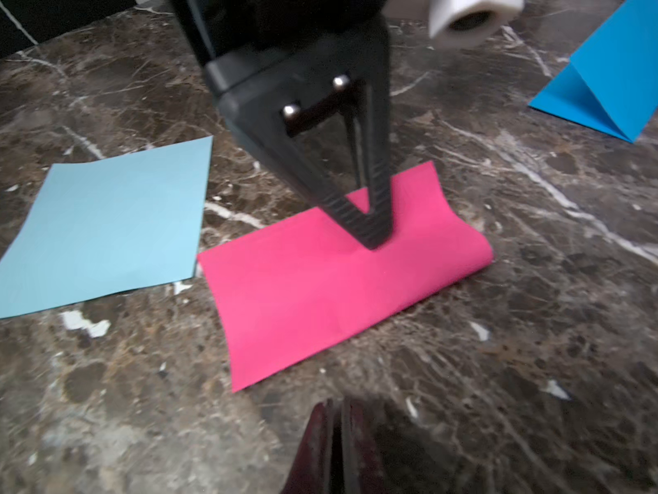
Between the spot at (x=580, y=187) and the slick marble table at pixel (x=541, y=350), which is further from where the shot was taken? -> The spot at (x=580, y=187)
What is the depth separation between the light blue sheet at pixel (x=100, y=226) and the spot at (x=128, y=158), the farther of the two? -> 0.037 m
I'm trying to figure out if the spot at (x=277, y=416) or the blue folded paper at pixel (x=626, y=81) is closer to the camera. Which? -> The spot at (x=277, y=416)
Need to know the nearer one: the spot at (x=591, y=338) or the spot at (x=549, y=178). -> The spot at (x=591, y=338)
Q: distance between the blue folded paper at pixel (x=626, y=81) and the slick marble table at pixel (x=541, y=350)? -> 0.171 m
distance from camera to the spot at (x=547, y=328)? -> 0.109 m
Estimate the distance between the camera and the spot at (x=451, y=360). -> 0.106 m
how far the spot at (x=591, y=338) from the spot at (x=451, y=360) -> 0.055 m
